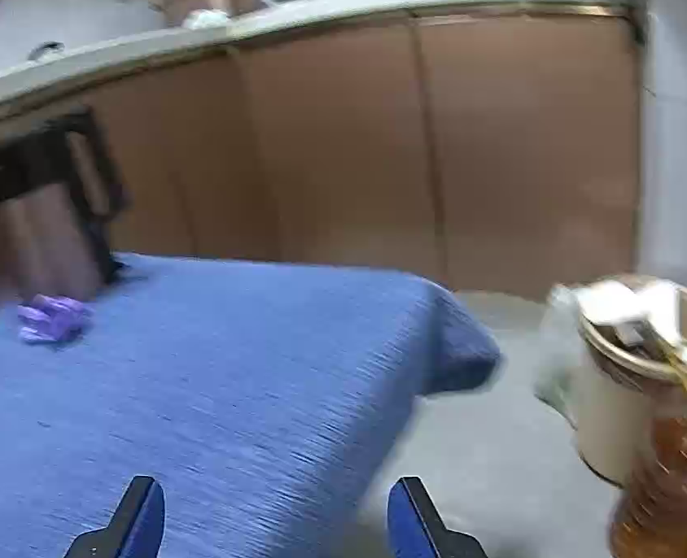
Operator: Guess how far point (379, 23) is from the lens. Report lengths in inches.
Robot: 38.1 in
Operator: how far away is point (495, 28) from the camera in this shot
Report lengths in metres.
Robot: 0.875 m
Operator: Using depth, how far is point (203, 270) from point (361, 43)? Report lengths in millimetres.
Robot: 681 mm
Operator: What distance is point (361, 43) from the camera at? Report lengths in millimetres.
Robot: 1005 mm
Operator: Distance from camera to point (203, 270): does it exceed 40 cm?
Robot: yes
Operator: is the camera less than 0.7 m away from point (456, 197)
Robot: no
